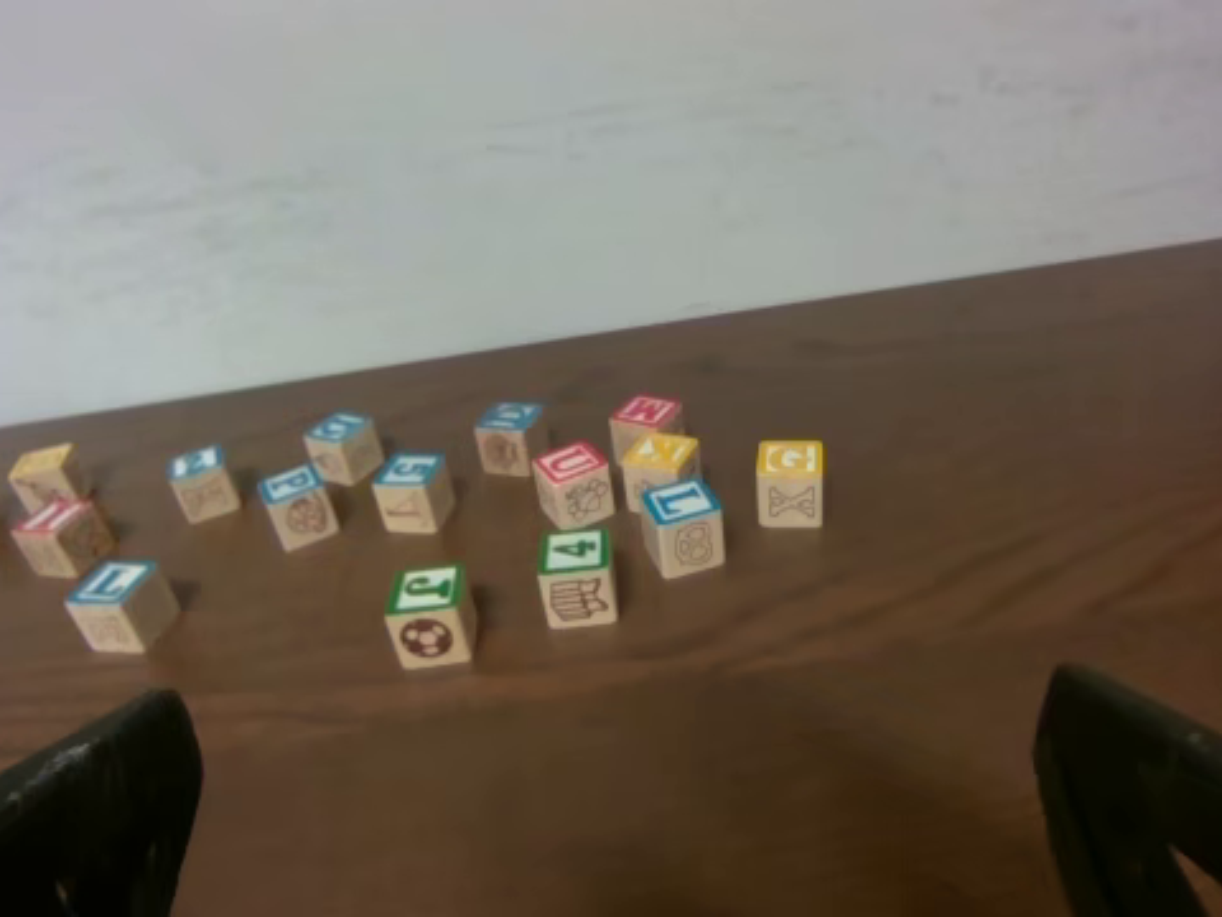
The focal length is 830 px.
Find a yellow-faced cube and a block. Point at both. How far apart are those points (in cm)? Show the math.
Yellow-faced cube: pixel (793, 459), depth ≈ 38.9 cm
Block: pixel (118, 602), depth ≈ 36.2 cm
Offset in the image plane ≈ 31.0 cm
Depth offset = 38.9 - 36.2 = 2.7 cm
Straight-line distance = √(offset in the image plane² + depth offset²) = √(31.0² + 2.7²) = 31.1 cm
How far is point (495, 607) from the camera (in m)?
0.373
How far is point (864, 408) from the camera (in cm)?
48.1
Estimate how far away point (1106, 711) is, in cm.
8.2
